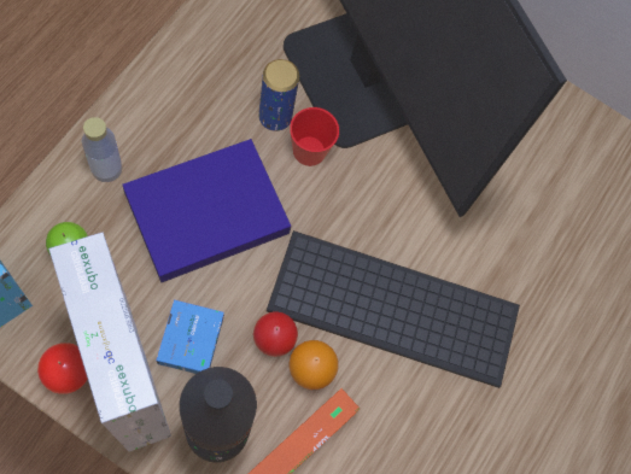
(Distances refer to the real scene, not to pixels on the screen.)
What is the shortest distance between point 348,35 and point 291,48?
0.322ft

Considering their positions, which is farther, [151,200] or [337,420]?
[151,200]

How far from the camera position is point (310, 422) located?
3.837 feet

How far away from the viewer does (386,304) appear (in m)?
1.26

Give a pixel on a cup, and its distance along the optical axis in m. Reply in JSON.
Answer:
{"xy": [313, 135], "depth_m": 1.350}

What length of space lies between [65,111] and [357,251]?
122.2cm

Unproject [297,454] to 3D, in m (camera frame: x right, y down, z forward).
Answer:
(-0.024, 0.292, 1.154)

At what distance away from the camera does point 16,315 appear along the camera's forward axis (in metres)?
1.21

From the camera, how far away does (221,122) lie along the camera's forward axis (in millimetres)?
1350

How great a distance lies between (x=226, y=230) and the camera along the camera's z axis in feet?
4.11

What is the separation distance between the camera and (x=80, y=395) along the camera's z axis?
3.898 feet

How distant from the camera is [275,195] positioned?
1280 mm

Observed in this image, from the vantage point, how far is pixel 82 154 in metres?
1.31

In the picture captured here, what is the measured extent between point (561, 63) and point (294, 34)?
0.44 metres

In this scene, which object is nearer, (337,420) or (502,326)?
(337,420)

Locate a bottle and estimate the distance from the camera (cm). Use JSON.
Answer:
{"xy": [217, 413], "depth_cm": 92.1}

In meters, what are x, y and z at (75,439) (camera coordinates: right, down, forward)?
(-0.547, 0.462, 1.958)

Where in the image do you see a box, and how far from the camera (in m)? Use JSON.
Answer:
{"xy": [206, 210], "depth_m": 1.260}

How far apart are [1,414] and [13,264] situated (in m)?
0.85
